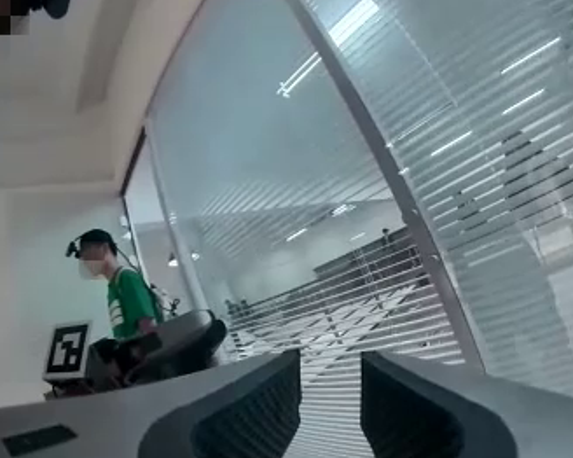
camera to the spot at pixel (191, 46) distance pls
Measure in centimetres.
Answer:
88.2cm.
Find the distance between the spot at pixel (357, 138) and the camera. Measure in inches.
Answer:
19.4in from the camera.
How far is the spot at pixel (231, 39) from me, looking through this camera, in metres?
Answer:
Roughly 0.721m.
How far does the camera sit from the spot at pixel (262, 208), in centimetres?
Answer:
The camera is 71.5cm from the spot at pixel (262, 208).
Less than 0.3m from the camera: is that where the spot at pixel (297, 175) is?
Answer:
No
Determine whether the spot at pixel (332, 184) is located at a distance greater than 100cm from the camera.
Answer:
No
